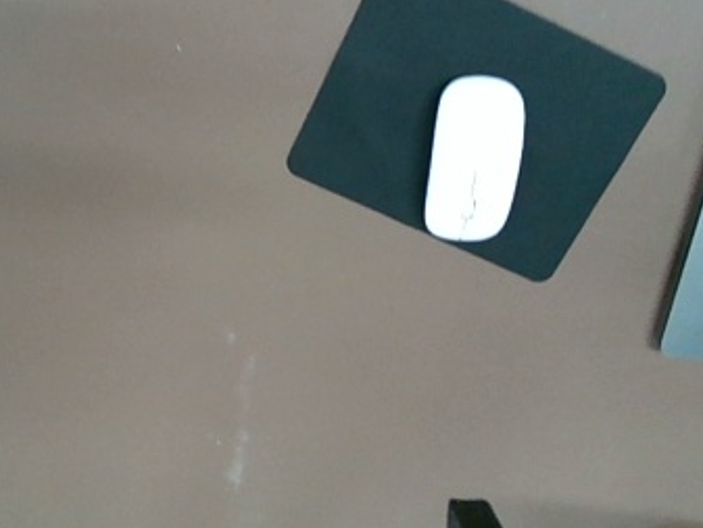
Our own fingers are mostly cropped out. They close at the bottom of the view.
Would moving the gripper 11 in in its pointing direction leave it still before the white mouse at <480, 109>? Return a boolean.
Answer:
True
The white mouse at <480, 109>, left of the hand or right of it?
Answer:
Right
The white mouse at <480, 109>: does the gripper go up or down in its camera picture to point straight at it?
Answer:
Up
